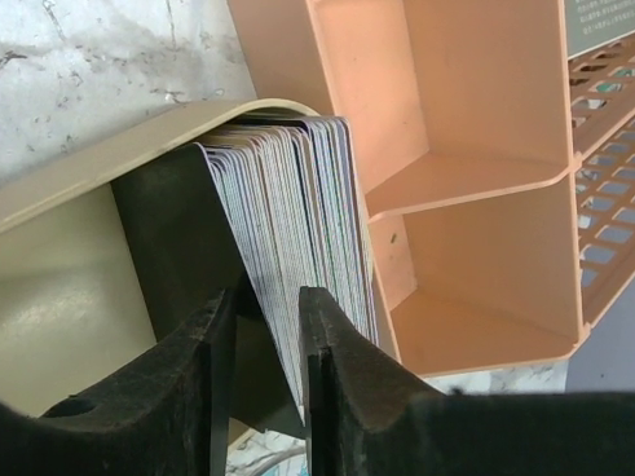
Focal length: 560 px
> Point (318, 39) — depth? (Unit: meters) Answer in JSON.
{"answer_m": 0.174}
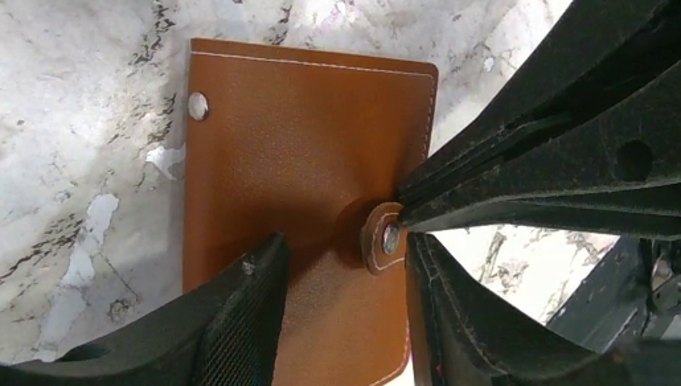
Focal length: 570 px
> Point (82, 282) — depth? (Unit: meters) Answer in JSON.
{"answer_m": 0.135}
